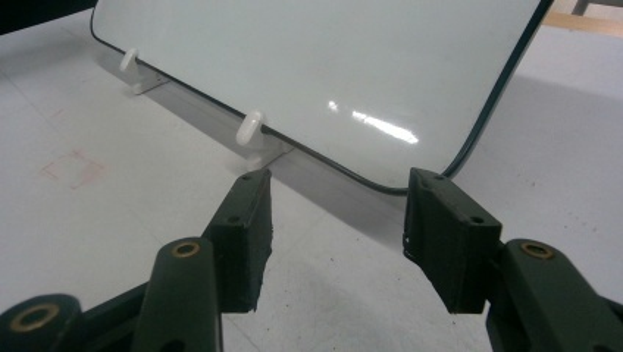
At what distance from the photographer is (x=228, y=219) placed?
0.075 m

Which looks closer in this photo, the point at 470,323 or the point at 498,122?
the point at 470,323

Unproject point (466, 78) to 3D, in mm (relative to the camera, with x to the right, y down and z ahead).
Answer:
(69, -43, 141)

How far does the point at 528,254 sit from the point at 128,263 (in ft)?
0.597

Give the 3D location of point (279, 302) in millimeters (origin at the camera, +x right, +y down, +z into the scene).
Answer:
(-15, 60, 150)

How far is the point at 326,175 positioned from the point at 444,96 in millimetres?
86

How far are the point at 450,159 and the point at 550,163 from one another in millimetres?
100

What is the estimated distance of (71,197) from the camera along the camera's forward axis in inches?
8.33

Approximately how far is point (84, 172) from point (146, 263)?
4.13 inches

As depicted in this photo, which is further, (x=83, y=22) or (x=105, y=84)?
(x=83, y=22)

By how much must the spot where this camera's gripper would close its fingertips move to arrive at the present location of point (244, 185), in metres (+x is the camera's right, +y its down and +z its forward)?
(-0.028, -0.004, -0.020)

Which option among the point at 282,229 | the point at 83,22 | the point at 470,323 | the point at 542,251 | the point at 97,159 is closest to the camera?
the point at 542,251

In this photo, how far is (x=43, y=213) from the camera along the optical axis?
203mm

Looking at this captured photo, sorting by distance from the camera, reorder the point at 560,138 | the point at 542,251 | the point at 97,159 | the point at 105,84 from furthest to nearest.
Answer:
the point at 105,84 → the point at 97,159 → the point at 560,138 → the point at 542,251

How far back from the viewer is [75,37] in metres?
0.407

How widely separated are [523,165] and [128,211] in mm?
247

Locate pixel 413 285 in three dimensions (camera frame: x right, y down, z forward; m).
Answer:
(0.048, 0.052, 0.150)

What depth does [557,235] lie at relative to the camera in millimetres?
161

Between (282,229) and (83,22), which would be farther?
(83,22)

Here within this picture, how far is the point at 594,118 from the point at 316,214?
20.5 cm

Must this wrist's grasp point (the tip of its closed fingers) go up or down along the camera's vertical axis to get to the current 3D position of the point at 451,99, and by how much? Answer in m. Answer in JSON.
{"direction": "up", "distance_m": 0.041}

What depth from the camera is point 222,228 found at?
72 millimetres

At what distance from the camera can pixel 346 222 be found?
179mm

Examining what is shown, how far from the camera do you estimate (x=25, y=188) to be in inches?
8.71

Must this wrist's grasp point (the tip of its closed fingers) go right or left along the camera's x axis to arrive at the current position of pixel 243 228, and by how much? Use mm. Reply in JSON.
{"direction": "left", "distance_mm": 24}

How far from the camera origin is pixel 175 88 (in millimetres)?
299

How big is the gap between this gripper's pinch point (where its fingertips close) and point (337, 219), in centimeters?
7.1
